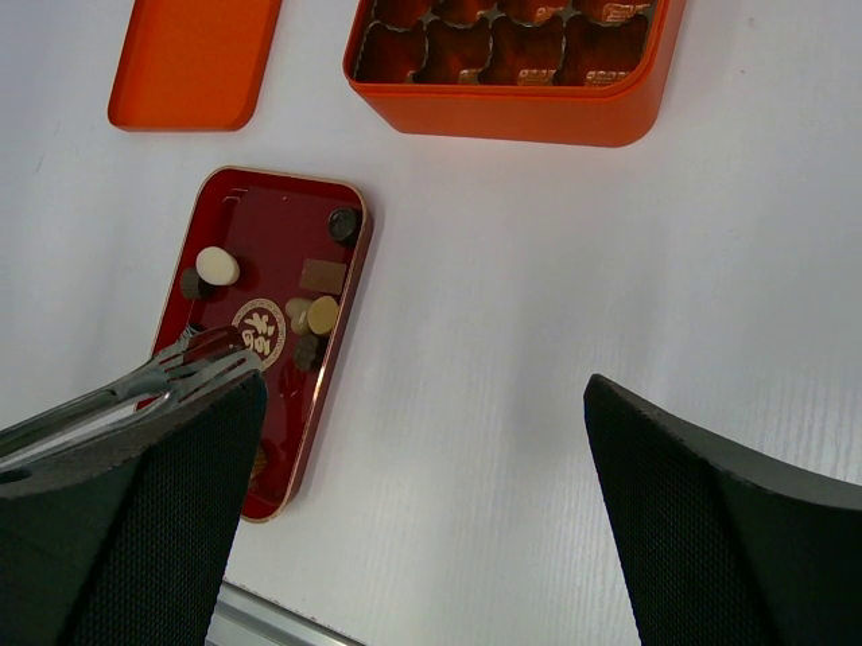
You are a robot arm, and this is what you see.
### Moving the red tray at (261, 216) toward the orange box at (590, 94): is that a move to the left or to the right in this view?
right

### Which way, closer to the camera or farther from it, must the orange box at (590, 94) be carried to arrive at the red tray at (261, 216)?
farther

### On screen, must the orange box at (590, 94) move down or up to reach the red tray at (261, 216)?
down

